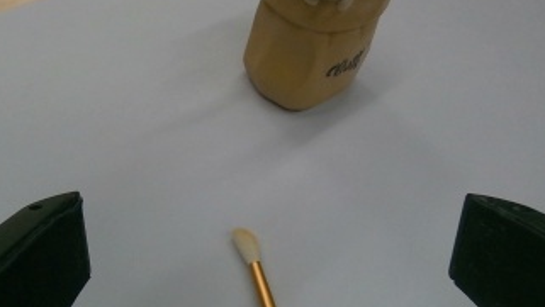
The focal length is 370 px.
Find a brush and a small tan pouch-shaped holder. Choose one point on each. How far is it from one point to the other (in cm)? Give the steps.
Brush: pixel (245, 238), depth ≈ 19.1 cm
Small tan pouch-shaped holder: pixel (311, 31), depth ≈ 20.1 cm
Difference in the image plane ≈ 11.8 cm
Depth difference = 20.1 - 19.1 = 1.0 cm
Distance = √(difference in the image plane² + depth difference²) = √(11.8² + 1.0²) = 11.8 cm
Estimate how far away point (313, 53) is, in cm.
21.2
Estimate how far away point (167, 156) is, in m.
0.224
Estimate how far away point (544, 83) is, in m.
0.286
